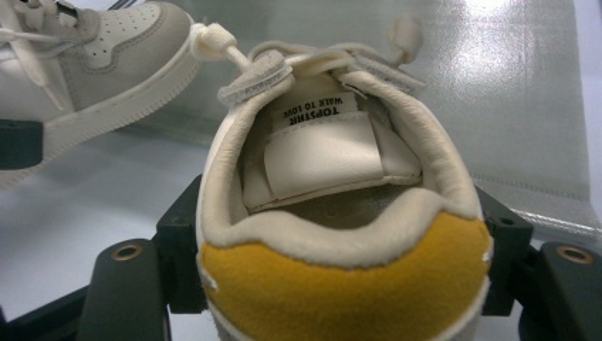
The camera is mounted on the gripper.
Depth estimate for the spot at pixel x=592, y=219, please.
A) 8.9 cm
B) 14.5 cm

B

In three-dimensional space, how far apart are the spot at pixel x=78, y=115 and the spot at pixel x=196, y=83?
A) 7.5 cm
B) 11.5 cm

B

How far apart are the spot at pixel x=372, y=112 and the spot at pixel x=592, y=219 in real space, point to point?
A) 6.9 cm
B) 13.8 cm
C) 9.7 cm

B

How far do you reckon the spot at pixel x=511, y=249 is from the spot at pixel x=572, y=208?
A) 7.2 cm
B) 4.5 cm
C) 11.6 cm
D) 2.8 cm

C

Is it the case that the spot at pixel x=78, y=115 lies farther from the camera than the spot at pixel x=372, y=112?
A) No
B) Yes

B

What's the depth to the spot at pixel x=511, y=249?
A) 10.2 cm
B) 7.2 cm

B

